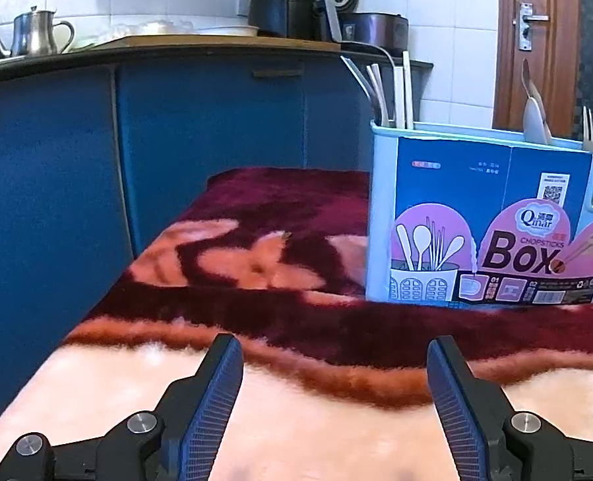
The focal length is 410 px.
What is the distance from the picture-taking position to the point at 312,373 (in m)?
0.199

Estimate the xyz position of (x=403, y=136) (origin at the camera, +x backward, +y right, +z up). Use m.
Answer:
(-0.217, 0.059, 0.059)

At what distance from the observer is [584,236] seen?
219 millimetres

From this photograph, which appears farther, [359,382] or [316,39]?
[316,39]

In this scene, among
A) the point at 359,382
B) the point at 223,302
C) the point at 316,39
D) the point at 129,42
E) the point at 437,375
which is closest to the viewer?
the point at 437,375

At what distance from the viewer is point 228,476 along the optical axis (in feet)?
0.473

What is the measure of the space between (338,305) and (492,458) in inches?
7.64

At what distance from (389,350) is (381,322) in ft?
0.089

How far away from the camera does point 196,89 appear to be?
64.4 centimetres

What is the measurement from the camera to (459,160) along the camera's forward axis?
21.1 cm

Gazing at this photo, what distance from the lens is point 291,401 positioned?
0.598 feet

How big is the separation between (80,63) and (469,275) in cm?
52.9

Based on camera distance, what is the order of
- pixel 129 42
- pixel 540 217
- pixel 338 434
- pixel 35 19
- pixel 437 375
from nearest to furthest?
pixel 437 375 → pixel 338 434 → pixel 540 217 → pixel 129 42 → pixel 35 19

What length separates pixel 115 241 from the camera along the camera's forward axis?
0.597 meters

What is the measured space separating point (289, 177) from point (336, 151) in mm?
559

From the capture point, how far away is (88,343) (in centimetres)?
22.1

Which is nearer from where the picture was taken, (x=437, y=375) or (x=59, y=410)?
(x=437, y=375)

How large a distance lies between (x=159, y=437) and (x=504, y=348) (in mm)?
197

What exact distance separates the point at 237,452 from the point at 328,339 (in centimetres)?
9.0

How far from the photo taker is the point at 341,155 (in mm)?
1084

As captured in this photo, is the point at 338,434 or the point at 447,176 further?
the point at 447,176

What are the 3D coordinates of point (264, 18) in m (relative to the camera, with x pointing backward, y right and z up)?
(-1.094, -0.109, 0.666)

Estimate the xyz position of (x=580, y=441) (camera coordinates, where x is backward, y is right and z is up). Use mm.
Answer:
(-61, 58, -43)
